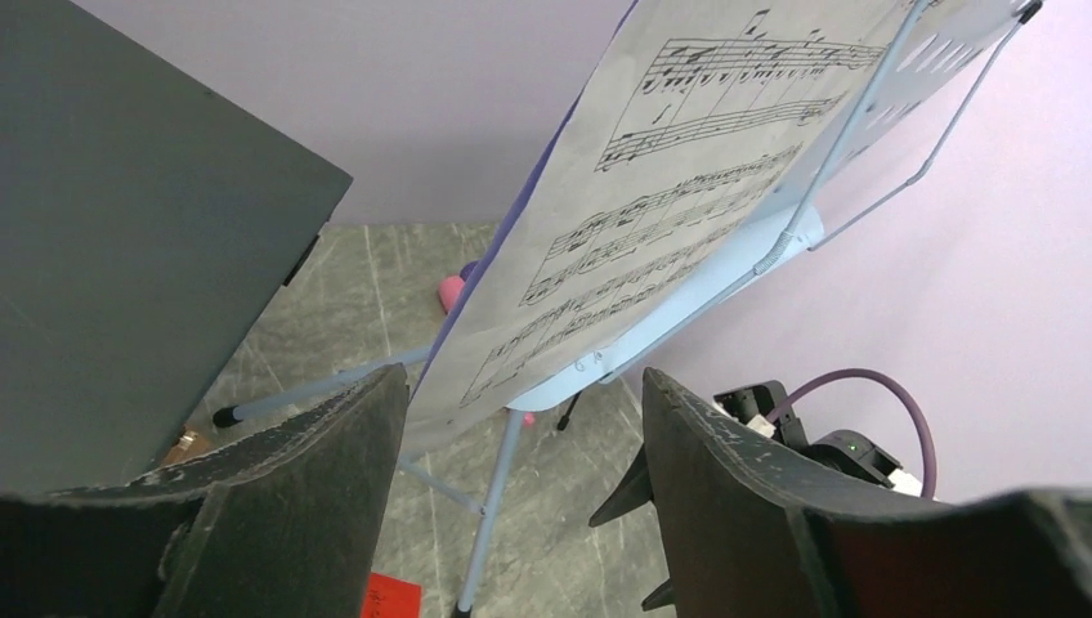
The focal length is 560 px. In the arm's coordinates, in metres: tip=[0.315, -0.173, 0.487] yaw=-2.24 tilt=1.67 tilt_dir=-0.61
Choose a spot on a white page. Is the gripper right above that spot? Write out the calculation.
White page: at (725, 77)
Spot straight below the gripper: (327, 568)
Gap right in the image ≈ 0.000 m
Gap up in the image ≈ 0.029 m
Image right, in the arm's axes = (cos(yaw), sin(yaw)) = (cos(-2.24), sin(-2.24)) = (-0.620, -0.784)
Image up, in the arm's axes = (-sin(yaw), cos(yaw)) = (0.784, -0.620)
Move = gap right * image right + gap up * image up = 0.000 * (-0.620, -0.784) + 0.029 * (0.784, -0.620) = (0.023, -0.018) m
Target = tip + move = (0.315, -0.173) + (0.023, -0.018) = (0.338, -0.191) m
Distance to move = sqrt(0.023^2 + (-0.018)^2) = 0.029 m
Lined up (within 0.02 m)? 0.029 >= 0.02, so no
